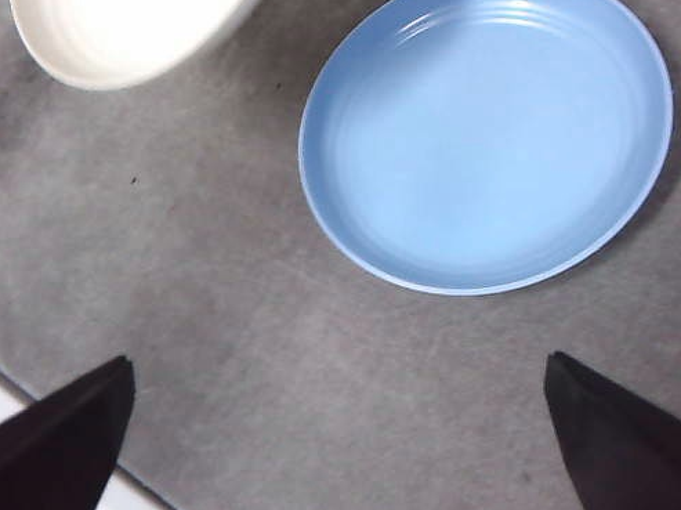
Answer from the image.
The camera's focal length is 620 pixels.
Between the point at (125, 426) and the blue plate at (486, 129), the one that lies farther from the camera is the blue plate at (486, 129).
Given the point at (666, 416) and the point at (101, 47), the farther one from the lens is the point at (101, 47).
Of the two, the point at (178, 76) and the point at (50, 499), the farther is the point at (178, 76).
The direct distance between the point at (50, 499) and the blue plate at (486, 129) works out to 0.309 m.
